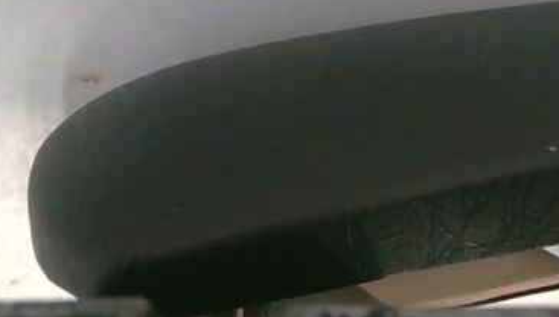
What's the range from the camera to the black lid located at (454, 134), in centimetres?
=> 7.9 cm from the camera.
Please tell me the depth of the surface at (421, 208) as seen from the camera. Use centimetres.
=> 7.5 cm.
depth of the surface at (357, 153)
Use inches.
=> Approximately 3.1 in.
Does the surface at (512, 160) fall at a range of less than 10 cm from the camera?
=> Yes
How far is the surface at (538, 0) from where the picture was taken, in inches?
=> 5.9 in from the camera.
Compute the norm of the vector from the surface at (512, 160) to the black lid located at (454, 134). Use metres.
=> 0.007 m
